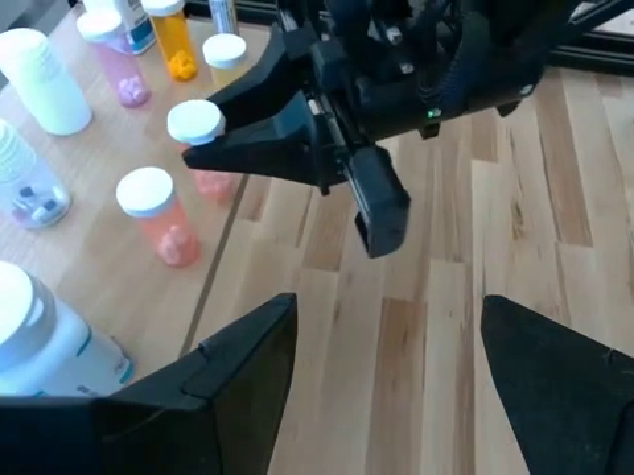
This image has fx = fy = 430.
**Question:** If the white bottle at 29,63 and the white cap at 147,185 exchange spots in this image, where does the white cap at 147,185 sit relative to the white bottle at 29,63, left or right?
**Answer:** Left

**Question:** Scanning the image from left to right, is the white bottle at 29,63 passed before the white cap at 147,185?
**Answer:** Yes

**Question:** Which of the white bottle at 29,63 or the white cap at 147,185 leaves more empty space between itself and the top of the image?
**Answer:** The white cap

